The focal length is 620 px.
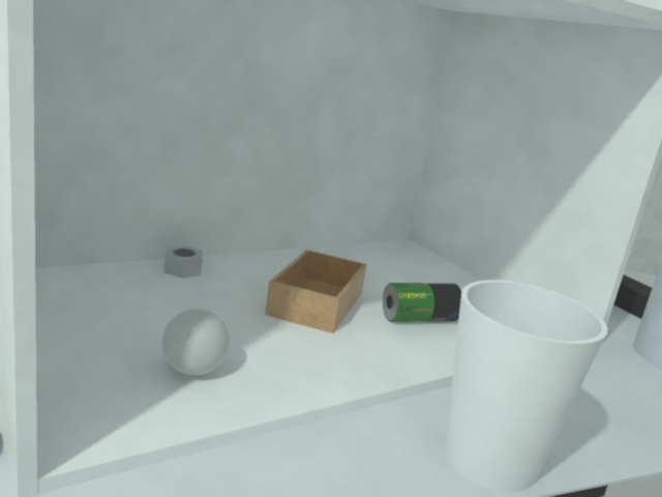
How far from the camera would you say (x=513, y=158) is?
61.7cm

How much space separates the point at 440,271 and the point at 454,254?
0.135 feet

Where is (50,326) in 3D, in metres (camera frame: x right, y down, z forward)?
(-0.196, 0.055, 0.437)

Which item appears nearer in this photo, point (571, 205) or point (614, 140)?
point (614, 140)

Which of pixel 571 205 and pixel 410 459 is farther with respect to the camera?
pixel 571 205

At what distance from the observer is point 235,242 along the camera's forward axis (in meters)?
0.621

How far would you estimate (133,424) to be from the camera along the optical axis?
35.0cm

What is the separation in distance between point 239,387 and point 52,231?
234 millimetres

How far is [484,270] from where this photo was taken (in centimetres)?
65.8

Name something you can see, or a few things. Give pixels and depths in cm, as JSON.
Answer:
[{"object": "ball", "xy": [196, 342], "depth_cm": 38.3}, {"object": "nut", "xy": [183, 261], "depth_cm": 54.3}, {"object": "tray", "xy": [319, 280], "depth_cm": 58.0}, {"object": "battery", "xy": [421, 301], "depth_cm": 51.5}]

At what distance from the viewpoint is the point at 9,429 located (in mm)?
306

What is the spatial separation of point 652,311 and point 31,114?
1.682 ft

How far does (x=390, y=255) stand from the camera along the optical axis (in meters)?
0.689

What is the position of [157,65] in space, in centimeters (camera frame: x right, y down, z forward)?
(-14.4, -15.2, 51.8)

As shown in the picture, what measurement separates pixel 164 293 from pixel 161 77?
0.594ft

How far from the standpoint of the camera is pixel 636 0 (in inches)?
19.88

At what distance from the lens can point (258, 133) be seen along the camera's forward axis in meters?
0.591
